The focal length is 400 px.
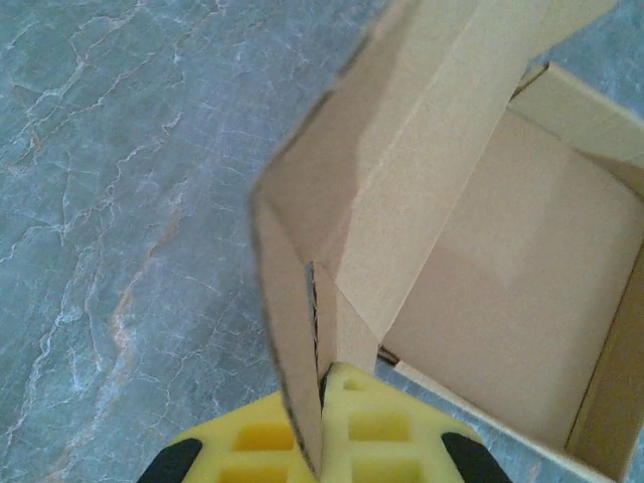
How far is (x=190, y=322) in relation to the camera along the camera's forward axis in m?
0.221

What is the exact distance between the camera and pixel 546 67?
233mm

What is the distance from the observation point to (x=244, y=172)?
24.2cm

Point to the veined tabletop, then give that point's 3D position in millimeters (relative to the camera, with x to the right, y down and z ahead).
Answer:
(100, 201), at (-123, -23, 223)

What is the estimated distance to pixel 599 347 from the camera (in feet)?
0.856

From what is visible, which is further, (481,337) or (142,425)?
(481,337)

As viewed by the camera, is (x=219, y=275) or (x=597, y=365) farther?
(x=597, y=365)

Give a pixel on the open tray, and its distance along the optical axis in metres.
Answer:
[503, 292], 0.254 metres

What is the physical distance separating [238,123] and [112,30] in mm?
96

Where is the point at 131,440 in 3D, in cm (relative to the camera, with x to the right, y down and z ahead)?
(-9.7, 10.3, 20.5)

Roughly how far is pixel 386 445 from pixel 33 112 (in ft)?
0.854

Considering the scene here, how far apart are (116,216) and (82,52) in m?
0.104

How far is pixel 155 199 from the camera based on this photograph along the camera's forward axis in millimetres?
229

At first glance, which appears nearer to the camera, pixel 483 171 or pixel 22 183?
pixel 22 183

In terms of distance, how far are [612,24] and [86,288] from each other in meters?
0.440

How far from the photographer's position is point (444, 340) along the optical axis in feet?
0.795

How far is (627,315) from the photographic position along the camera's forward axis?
0.261 m

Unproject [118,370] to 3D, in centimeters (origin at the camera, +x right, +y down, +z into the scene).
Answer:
(-10.6, 6.8, 20.9)

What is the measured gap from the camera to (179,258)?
0.741ft

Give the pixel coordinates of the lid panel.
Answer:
[433, 151]
